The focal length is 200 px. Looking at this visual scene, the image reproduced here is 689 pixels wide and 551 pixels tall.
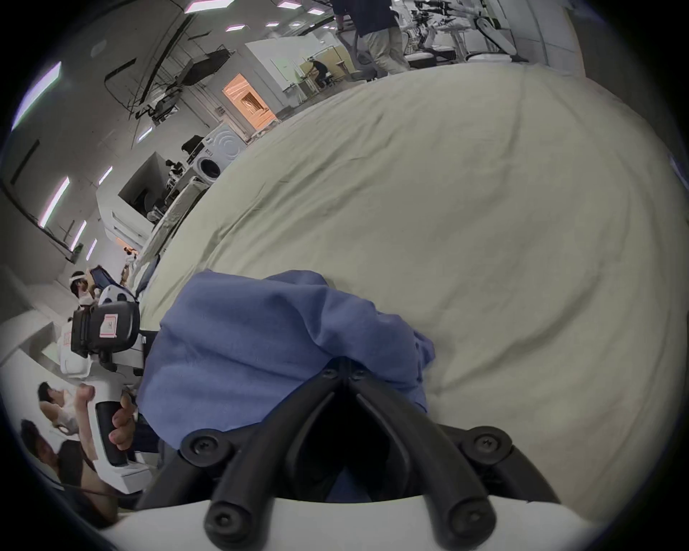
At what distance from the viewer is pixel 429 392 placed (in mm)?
84

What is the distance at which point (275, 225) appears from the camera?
23.0cm

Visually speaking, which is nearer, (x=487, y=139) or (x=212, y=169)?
(x=487, y=139)

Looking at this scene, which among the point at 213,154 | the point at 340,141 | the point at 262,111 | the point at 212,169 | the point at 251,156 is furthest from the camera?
the point at 262,111

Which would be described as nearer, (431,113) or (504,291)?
(504,291)

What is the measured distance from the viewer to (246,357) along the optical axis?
10.8 cm

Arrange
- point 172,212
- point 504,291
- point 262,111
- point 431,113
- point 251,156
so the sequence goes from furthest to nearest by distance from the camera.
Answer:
point 262,111, point 172,212, point 251,156, point 431,113, point 504,291

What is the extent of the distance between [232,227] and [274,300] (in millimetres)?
266

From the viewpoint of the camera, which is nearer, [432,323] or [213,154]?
[432,323]

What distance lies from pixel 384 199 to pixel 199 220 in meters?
0.63

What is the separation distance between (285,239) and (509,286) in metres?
0.19

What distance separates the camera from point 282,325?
107 millimetres

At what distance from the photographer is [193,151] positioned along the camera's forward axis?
1.88 meters

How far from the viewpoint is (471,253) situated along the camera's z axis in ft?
0.35

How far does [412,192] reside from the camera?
152 millimetres

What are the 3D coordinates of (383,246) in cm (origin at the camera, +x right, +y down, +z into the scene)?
(2.7, -2.0, 14.0)

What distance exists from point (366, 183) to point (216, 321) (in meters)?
0.17

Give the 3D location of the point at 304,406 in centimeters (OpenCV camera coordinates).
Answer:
(-1.5, 5.0, 6.7)

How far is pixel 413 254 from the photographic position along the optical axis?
0.411 feet

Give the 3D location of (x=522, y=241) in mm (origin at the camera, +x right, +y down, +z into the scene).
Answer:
(108, -20, 92)

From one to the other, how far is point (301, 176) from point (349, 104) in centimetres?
37.4

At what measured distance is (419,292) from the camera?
111mm

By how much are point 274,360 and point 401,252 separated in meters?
0.10
